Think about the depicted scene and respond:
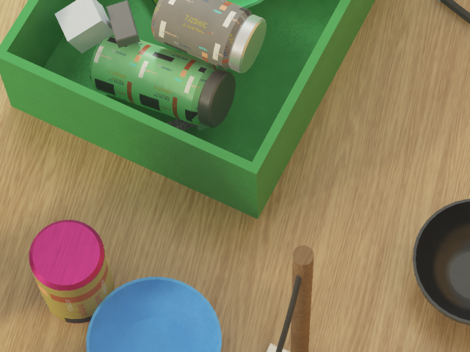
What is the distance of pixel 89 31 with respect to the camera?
1683 mm

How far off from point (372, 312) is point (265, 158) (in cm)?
20.0

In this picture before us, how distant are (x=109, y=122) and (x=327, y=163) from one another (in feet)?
0.789

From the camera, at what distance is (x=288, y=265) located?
1679 millimetres

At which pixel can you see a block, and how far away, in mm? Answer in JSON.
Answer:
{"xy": [84, 23], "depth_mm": 1680}

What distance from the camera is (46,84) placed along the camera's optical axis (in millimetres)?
1651

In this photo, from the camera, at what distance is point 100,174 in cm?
172.6

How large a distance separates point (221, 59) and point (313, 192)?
18.3cm

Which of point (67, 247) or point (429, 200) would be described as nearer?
point (67, 247)

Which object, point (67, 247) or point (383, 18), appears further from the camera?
point (383, 18)

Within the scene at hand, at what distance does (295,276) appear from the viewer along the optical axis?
4.277 ft

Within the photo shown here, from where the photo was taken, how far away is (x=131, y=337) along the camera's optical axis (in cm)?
164.8

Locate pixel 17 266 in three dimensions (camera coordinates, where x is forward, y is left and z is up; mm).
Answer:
(1686, 227, -95)

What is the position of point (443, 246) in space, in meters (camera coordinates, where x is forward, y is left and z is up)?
(1.673, -0.216, -0.073)

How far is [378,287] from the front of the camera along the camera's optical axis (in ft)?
5.471

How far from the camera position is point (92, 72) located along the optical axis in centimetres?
170.2

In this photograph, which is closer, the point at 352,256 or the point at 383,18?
the point at 352,256

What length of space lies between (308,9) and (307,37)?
1.42 inches
